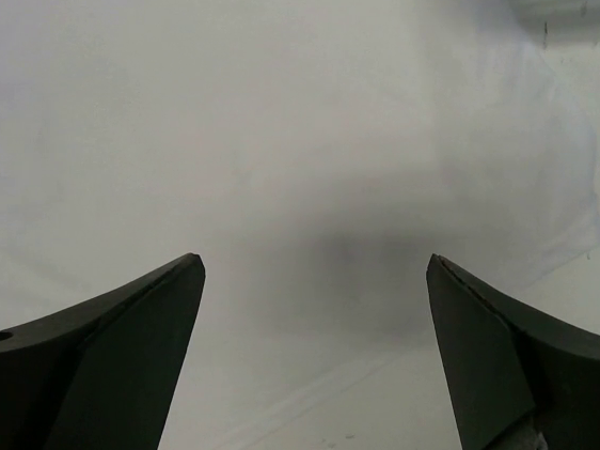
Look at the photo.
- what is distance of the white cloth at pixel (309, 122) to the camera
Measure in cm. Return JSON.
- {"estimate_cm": 25.2}
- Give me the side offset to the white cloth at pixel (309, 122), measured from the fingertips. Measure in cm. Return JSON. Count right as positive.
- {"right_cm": -0.9}
